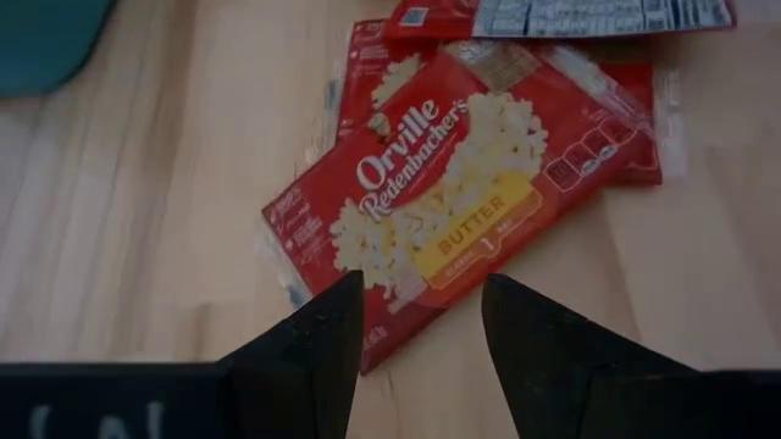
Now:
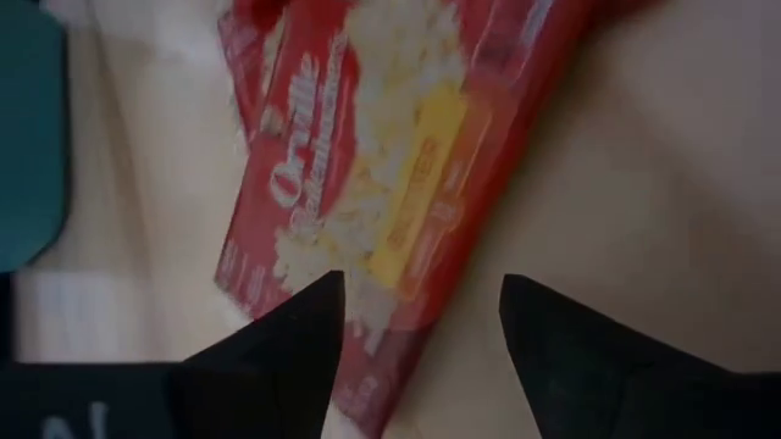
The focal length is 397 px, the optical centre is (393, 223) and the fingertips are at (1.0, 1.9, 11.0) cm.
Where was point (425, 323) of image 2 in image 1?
[440, 307]
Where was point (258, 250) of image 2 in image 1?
[321, 205]
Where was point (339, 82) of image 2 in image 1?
[448, 131]
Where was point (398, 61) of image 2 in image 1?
[497, 143]
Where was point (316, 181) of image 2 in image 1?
[398, 183]
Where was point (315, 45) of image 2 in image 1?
[440, 100]
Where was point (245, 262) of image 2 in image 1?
[304, 210]
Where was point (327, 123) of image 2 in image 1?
[425, 151]
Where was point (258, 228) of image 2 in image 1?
[329, 190]
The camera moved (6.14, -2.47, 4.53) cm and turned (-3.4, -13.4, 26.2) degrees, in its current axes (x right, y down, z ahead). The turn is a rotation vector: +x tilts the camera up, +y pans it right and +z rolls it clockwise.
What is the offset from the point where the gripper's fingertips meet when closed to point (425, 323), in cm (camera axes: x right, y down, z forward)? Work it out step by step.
In image 1: (440, 307)
Lens distortion: small
With the camera's turn undone = (440, 307) rotated by (3.4, 13.4, -26.2) degrees = (564, 235)
Parallax in x = 564 - 425 = 139 px
Pixels from centre = 564 - 393 = 171 px
Depth = (focal length * move right - pixels from centre * move ahead) / parallax = (397 * 6.14 - 171 * 4.53) / 139 = (2437.58 - 774.63) / 139 = 1662.95 / 139 = 12.0 cm
Right of the camera = (x - centre x) * depth / focal length = (425 - 393) * 12.0 / 397 = 1.0 cm
Down from the camera = (y - centre y) * depth / focal length = (323 - 223) * 12.0 / 397 = 3.0 cm
From the fingertips = (right, down, depth) - fingertips = (1.0, 3.0, 12.0) - (1.0, 1.9, 11.0) = (0.0, 1.1, 1.0) cm
Between the fingers? maybe
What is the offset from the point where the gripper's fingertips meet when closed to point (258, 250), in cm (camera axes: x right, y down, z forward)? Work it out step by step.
In image 1: (321, 205)
Lens distortion: small
With the camera's turn undone = (321, 205) rotated by (3.4, 13.4, -26.2) degrees = (406, 195)
Parallax in x = 406 - 258 = 148 px
Pixels from centre = 406 - 393 = 13 px
Depth = (focal length * move right - pixels from centre * move ahead) / parallax = (397 * 6.14 - 13 * 4.53) / 148 = (2437.58 - 58.89) / 148 = 2378.69 / 148 = 16.1 cm
Right of the camera = (x - centre x) * depth / focal length = (258 - 393) * 16.1 / 397 = -5.5 cm
Down from the camera = (y - centre y) * depth / focal length = (250 - 223) * 16.1 / 397 = 1.1 cm
From the fingertips = (right, down, depth) - fingertips = (-5.5, 1.1, 16.1) - (1.0, 1.9, 11.0) = (-6.5, -0.8, 5.1) cm
Between the fingers? no
